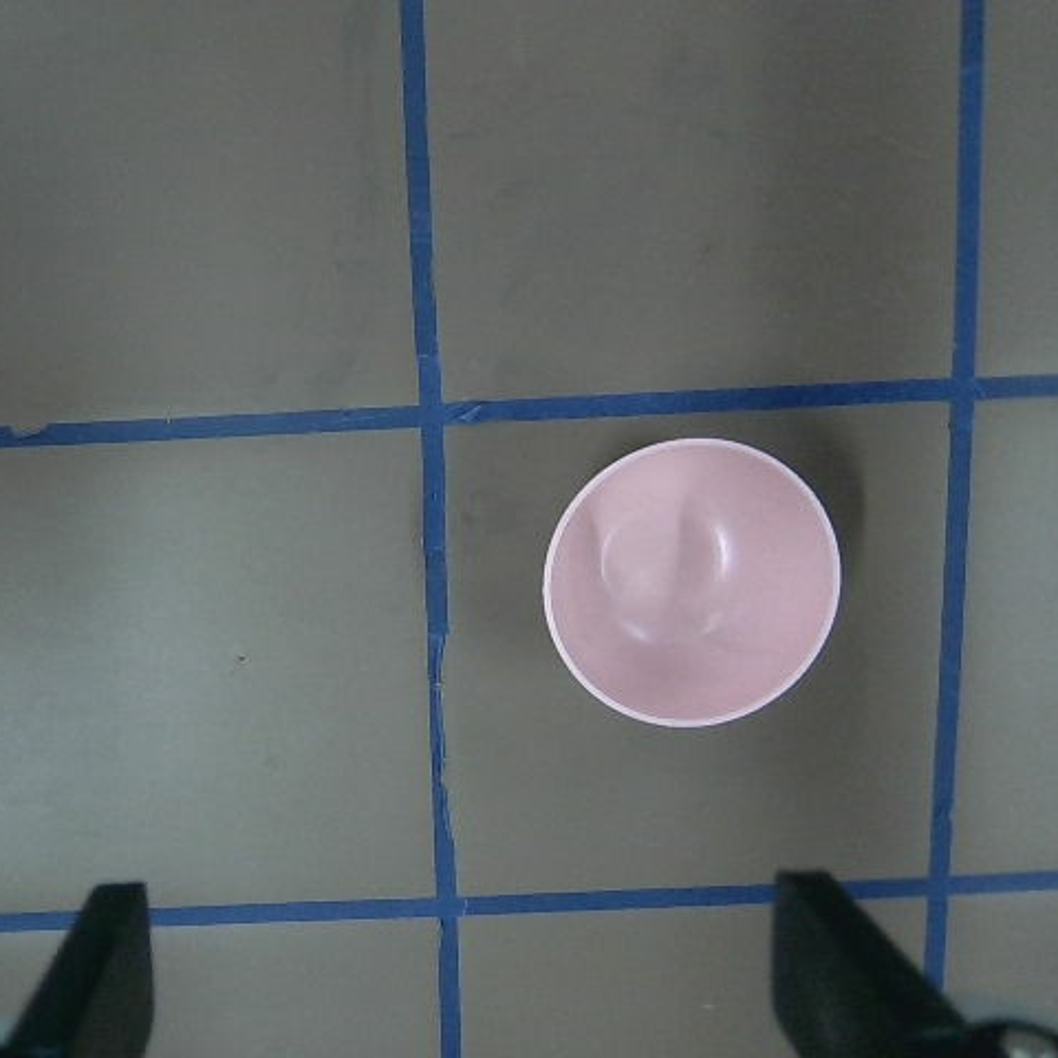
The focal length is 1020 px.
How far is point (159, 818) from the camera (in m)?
0.487
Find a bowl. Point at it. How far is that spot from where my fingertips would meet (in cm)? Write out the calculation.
Where the fingertips would meet: pixel (455, 900), depth ≈ 16.0 cm
Bowl: pixel (691, 585), depth ≈ 46.1 cm
Forward = object depth − fingertip depth = 46.1 − 16.0 = 30.1 cm
Right of the fingertips ≈ 12.9 cm
Down from the fingertips ≈ -3.4 cm
Straight-line distance = √(forward² + right² + down²) = √(30.1² + 12.9² + (-3.4)²) = 32.9 cm
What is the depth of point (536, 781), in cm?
48.3
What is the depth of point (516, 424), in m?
0.456
